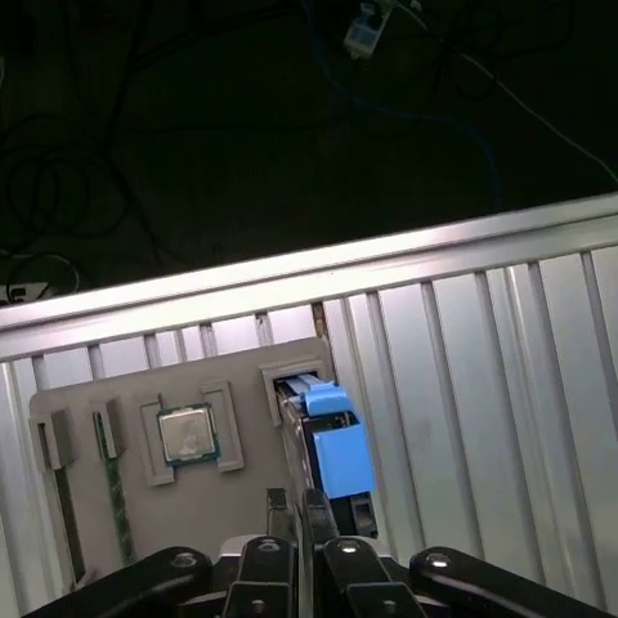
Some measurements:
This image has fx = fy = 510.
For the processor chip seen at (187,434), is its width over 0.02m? yes
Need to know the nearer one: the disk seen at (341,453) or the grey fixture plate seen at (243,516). disk
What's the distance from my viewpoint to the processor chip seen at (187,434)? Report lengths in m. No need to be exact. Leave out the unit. 0.33
